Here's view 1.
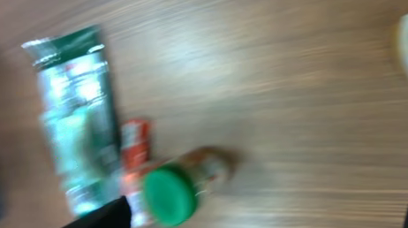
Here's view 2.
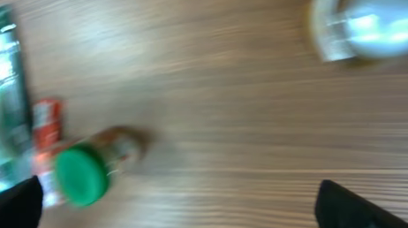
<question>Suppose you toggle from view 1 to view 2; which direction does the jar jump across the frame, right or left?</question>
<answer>left</answer>
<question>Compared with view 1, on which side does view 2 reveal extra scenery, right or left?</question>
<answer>right</answer>
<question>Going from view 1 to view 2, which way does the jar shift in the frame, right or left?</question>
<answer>left</answer>
